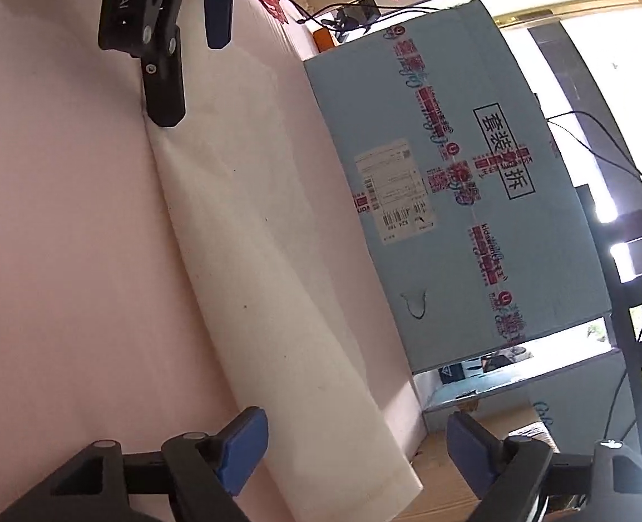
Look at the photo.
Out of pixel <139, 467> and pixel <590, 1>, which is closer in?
pixel <139, 467>
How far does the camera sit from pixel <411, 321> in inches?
~20.0 inches
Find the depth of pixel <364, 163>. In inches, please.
~21.2 inches
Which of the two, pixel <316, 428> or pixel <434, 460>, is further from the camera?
pixel <434, 460>
